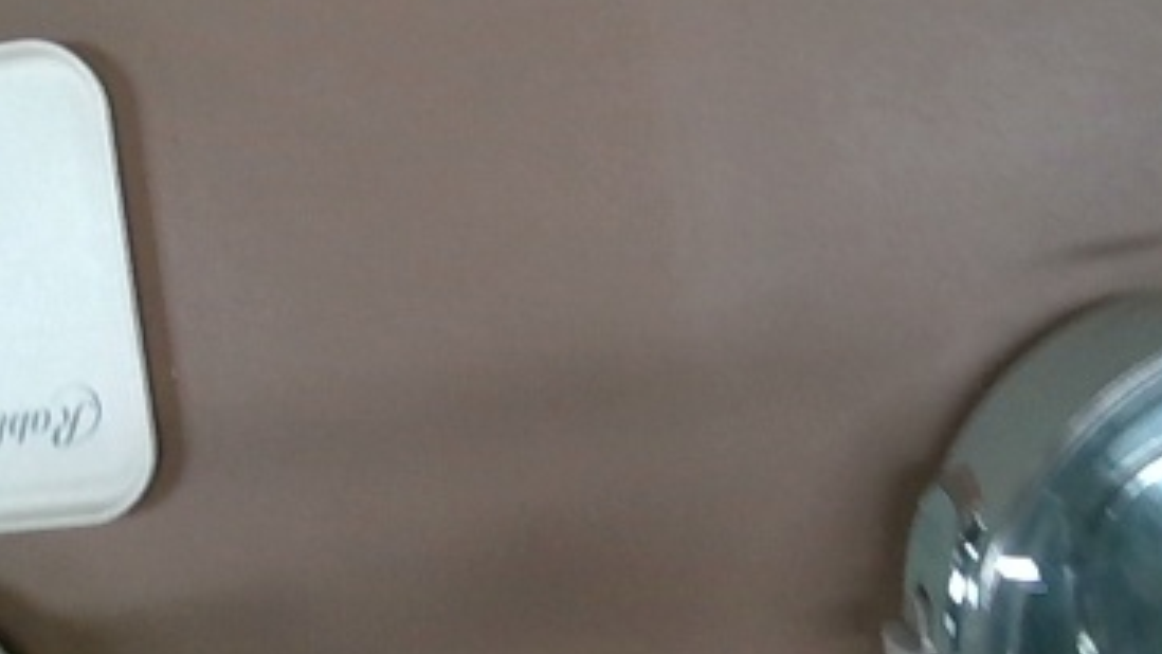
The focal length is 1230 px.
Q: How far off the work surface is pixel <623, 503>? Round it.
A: 0 cm
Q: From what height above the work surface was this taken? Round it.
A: 53 cm
